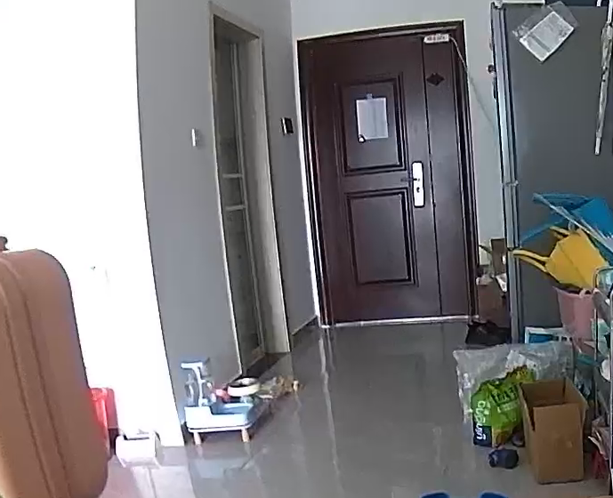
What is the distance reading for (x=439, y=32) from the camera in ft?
14.67

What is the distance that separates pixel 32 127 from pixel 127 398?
4.317 feet

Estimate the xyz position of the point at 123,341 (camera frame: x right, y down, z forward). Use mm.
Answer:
(-816, 370, 2841)

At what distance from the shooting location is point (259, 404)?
3037 millimetres

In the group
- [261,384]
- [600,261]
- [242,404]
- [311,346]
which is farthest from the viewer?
[311,346]

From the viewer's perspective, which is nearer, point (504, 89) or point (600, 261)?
point (600, 261)

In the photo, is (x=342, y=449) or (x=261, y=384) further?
(x=261, y=384)

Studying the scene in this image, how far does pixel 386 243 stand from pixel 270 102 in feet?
4.32

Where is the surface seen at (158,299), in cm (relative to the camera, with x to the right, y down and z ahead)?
(-64.0, 19.2, 282.2)

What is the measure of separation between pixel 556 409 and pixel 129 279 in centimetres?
181.5

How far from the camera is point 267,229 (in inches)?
162.67

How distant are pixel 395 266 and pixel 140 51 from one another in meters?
2.62

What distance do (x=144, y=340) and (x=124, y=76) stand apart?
1131mm

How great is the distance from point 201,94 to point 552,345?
2.13 meters

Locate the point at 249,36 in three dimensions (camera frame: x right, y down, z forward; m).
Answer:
(-0.407, -1.347, 4.054)

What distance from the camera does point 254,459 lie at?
8.639 feet

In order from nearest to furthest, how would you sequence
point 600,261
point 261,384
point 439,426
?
point 600,261 < point 439,426 < point 261,384

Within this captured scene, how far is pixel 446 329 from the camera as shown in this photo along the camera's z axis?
4.33 meters

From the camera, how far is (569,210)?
2455 millimetres

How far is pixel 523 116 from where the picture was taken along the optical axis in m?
2.75

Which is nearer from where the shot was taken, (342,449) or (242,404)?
(342,449)

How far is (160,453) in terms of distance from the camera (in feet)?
9.37

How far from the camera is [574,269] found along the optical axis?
91.61 inches
